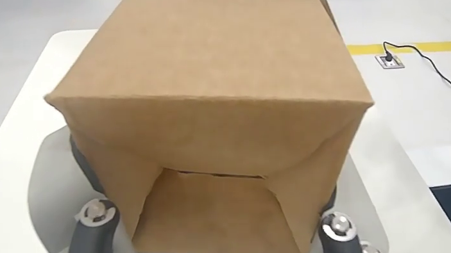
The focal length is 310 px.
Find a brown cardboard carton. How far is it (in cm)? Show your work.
Pixel: (214, 116)
Endpoints: (68, 124), (357, 128)
Size in pixels = √((357 - 68)² + (128 - 124)²) = 289 px
Actual size ≈ 7.4 cm
Distance from the camera = focal length · actual size / size in pixels = 310 · 7.4 / 289 = 7.9 cm
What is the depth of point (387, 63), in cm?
168.4
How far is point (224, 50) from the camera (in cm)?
8.7
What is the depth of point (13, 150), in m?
0.43
